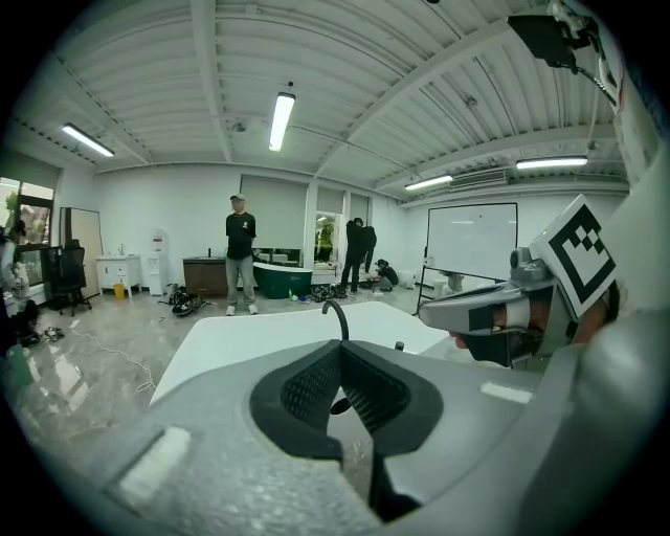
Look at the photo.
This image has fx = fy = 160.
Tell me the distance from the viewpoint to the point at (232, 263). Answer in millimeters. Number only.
1910
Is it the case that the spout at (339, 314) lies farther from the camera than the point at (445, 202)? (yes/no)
No.
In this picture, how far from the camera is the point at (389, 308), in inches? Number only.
51.5
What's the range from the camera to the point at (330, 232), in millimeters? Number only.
3930
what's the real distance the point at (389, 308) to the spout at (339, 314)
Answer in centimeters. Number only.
94.9
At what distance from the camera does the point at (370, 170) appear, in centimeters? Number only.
321.2
